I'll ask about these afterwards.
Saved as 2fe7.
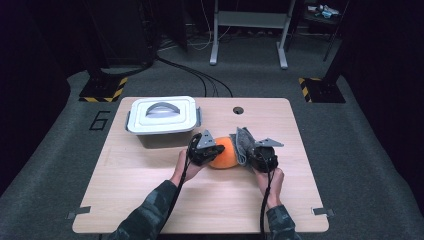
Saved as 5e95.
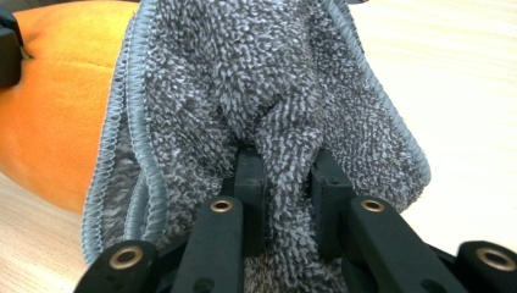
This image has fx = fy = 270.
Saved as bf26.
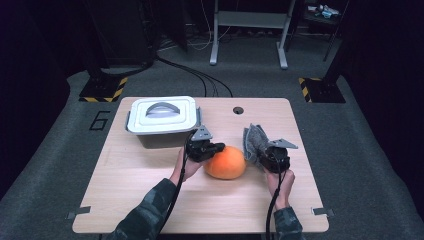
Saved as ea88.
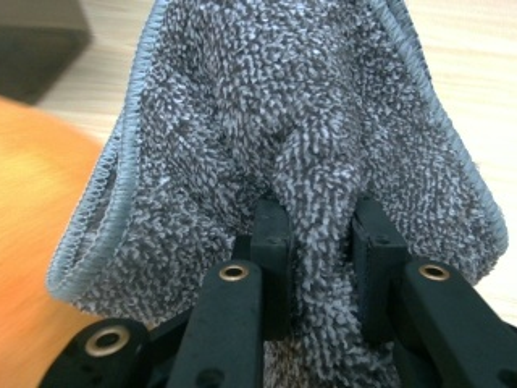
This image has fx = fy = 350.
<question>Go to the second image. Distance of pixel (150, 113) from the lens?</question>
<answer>8.2 centimetres</answer>
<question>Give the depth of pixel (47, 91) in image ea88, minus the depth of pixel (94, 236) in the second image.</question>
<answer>21.4 centimetres</answer>
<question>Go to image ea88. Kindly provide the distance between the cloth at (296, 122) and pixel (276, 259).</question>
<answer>3.6 centimetres</answer>
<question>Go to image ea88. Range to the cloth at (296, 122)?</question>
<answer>9.0 centimetres</answer>
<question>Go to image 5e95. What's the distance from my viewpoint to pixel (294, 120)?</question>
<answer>8.6 centimetres</answer>
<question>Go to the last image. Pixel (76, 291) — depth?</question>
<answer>9.7 centimetres</answer>
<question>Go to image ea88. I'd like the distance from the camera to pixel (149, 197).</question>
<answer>9.4 centimetres</answer>
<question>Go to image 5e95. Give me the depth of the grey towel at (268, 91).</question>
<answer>8.6 centimetres</answer>
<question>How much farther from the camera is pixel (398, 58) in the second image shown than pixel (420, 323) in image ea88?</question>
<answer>17.5 centimetres</answer>
